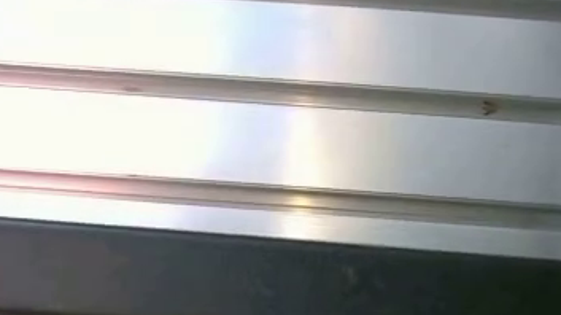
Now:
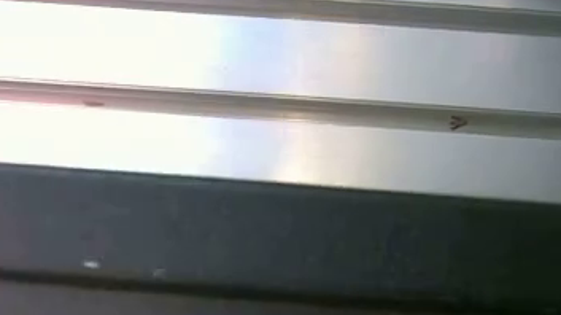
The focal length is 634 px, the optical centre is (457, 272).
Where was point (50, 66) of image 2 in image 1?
[90, 53]
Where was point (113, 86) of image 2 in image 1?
[153, 73]
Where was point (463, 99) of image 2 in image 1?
[495, 86]
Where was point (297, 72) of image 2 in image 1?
[333, 59]
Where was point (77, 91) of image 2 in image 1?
[118, 78]
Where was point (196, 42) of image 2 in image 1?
[233, 28]
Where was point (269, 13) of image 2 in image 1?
out of view
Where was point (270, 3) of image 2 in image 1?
out of view
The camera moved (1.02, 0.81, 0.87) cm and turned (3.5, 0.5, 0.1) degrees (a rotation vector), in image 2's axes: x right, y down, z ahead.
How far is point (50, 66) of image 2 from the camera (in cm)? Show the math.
In image 1: (90, 53)
Lens distortion: too large to triangulate
Estimated depth ≈ 23.1 cm
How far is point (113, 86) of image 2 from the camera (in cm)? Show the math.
In image 1: (153, 73)
Lens distortion: small
Corrected for the turn = (153, 73) rotated by (-3.5, -0.5, -0.1) degrees = (151, 115)
Shift in x = 151 − 113 = 38 px
Pixels from centre = 151 − 457 = -306 px
Depth = (focal length × move right − pixels from centre × move ahead) ÷ shift = (634 × 1.02 − (-306) × 0.87) ÷ 38 = (646.68 − (-266.22)) ÷ 38 = 912.9 ÷ 38 = 24.0 cm
